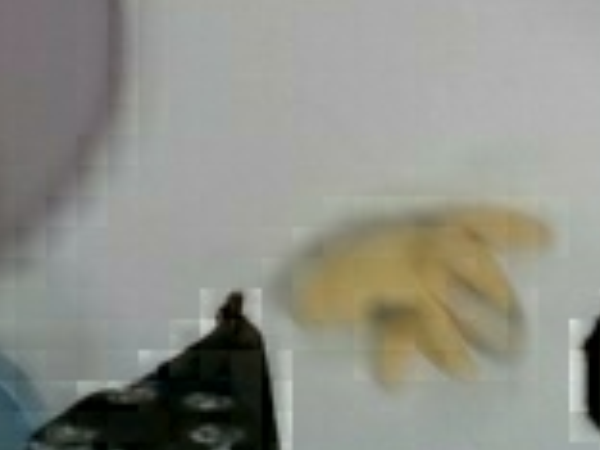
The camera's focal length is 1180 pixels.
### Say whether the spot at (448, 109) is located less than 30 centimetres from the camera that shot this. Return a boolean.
False

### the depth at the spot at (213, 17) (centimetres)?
58.6 centimetres

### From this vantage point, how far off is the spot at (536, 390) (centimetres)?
60.6 centimetres

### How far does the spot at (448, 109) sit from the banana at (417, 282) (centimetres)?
8.7 centimetres

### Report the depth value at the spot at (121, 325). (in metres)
0.590 metres

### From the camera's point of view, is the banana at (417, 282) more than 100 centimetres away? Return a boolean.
False

